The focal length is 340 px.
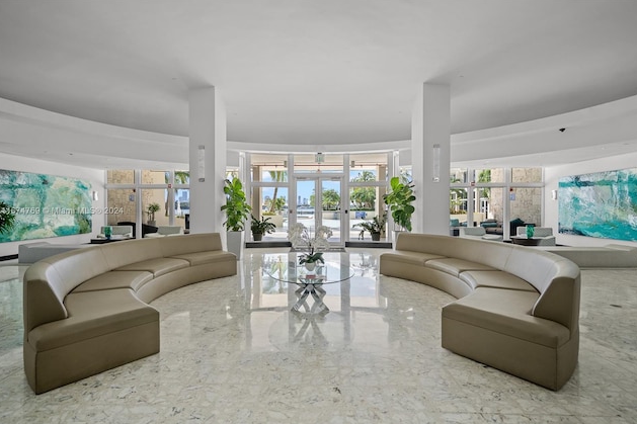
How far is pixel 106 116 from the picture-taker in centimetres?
845

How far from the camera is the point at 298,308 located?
4290 millimetres

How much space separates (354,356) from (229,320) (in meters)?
1.65

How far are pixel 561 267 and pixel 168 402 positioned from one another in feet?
10.9

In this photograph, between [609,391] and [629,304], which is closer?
[609,391]

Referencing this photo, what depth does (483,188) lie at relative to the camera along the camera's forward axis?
40.9ft

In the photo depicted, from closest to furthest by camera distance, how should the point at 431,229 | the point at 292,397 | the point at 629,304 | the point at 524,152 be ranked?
the point at 292,397 < the point at 629,304 < the point at 431,229 < the point at 524,152

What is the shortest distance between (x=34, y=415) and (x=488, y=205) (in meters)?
13.3

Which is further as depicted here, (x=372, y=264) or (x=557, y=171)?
(x=557, y=171)

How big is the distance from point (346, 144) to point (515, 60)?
6.35 m

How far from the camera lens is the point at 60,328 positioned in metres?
2.50

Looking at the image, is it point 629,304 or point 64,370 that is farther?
point 629,304

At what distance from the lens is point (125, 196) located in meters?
13.0

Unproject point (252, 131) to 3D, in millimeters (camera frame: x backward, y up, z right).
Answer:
(-10033, 2421, -1966)

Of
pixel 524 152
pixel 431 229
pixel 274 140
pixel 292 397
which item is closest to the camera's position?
pixel 292 397

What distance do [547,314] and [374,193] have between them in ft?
31.0

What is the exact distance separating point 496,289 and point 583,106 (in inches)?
267

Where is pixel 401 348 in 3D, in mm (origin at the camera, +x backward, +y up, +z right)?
(-3138, -1276, 775)

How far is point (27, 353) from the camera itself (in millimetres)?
2503

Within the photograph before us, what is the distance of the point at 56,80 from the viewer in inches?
241

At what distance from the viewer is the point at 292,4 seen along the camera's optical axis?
396cm

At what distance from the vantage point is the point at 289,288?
208 inches

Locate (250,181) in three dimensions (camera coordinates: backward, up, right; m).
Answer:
(-11.96, 1.08, -2.41)
